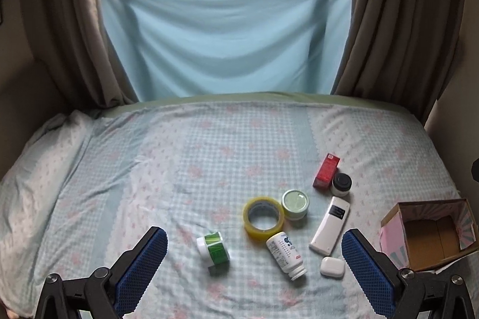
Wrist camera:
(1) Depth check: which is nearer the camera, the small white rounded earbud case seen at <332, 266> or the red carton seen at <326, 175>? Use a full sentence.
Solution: Between the red carton seen at <326, 175> and the small white rounded earbud case seen at <332, 266>, the nearer to the camera turns out to be the small white rounded earbud case.
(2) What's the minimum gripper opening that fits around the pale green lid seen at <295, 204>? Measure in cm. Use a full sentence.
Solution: The breadth of the pale green lid seen at <295, 204> is about 6.6 cm.
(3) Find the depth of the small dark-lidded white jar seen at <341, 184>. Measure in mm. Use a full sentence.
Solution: Relative to the camera, the small dark-lidded white jar seen at <341, 184> sits at a depth of 512 mm.
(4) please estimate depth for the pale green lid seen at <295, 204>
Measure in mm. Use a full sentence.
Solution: The estimated depth of the pale green lid seen at <295, 204> from the camera is 486 mm.
